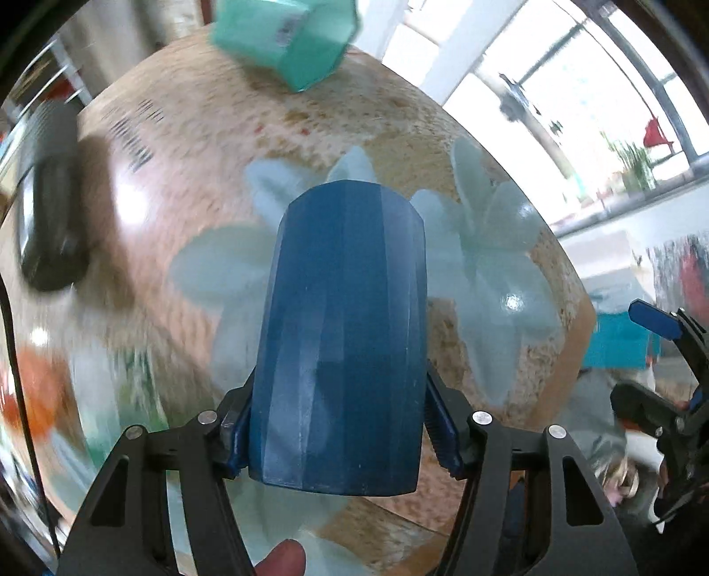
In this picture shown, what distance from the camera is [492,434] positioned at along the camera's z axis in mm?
65

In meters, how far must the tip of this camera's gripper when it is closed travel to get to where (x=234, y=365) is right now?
0.08

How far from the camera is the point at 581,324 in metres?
0.25

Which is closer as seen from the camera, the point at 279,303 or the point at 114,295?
the point at 279,303

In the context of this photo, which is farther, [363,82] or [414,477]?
[363,82]

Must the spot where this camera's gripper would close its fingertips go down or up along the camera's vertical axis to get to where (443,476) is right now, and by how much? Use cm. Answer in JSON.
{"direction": "down", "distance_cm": 12.2}

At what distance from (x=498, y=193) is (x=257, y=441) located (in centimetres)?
28.3

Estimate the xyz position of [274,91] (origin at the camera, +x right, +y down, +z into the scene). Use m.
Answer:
(-0.069, -0.189, 0.193)

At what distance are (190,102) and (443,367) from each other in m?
0.33

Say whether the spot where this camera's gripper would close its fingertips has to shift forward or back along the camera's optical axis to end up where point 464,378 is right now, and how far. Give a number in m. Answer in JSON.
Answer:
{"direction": "forward", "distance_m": 0.068}

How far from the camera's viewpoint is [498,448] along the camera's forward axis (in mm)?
60

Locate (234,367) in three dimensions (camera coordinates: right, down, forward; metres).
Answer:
(-0.075, 0.048, 0.163)

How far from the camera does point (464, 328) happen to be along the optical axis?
0.20 metres

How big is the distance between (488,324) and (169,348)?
9.79 inches

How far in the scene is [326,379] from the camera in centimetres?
7.4

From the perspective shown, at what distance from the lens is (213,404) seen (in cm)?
15.6

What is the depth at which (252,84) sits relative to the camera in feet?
0.62

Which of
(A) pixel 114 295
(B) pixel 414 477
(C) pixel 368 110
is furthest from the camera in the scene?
(C) pixel 368 110

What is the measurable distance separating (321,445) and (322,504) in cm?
15.2

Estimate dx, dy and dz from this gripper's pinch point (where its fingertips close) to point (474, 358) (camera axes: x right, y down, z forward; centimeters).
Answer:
(10.3, 1.7, 7.2)

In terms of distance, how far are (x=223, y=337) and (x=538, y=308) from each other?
0.921 ft

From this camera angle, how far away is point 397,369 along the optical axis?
79 mm

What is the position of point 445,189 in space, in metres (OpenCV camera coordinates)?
(0.085, -0.093, 0.216)

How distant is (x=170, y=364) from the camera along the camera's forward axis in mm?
153

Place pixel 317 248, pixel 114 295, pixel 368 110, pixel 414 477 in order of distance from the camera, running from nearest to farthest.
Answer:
1. pixel 414 477
2. pixel 317 248
3. pixel 114 295
4. pixel 368 110

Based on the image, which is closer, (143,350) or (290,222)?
(290,222)

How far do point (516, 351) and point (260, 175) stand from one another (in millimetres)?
265
